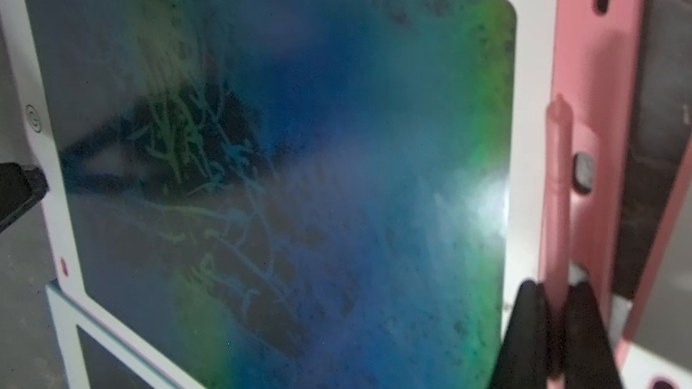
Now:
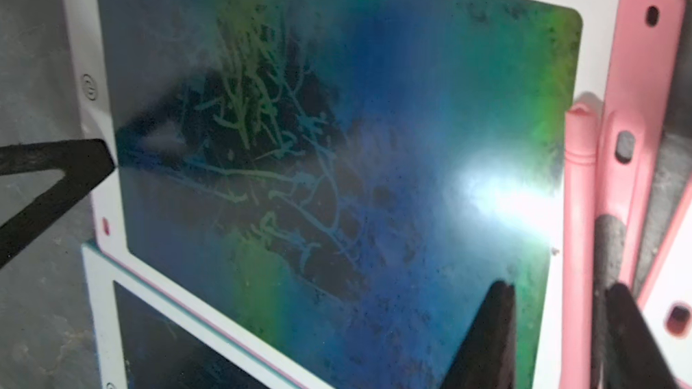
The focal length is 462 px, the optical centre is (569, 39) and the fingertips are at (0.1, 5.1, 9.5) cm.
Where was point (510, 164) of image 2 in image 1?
[448, 198]
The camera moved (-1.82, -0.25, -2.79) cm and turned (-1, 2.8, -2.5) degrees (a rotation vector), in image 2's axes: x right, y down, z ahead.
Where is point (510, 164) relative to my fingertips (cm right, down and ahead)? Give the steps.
Same point in image 1: (448, 198)
Lens distortion: small
Corrected for the turn = (448, 198) rotated by (1, -2.8, 2.5) degrees = (418, 185)
Parallax in x = 418 − 510 = -92 px
Pixels from centre = 418 − 569 = -151 px
Depth = (focal length × move right − pixels from centre × move ahead) ÷ parallax = (462 × (-1.82) − (-151) × (-2.79)) ÷ (-92) = (-840.84 − 421.29) ÷ (-92) = -1262.13 ÷ (-92) = 13.7 cm
Right of the camera ≈ -1.8 cm
Down from the camera ≈ 3.5 cm
From the fingertips = (right, down, depth) − fingertips = (-1.8, 3.5, 13.7) − (0.1, 5.1, 9.5) = (-1.9, -1.6, 4.2) cm
Between the fingers? no
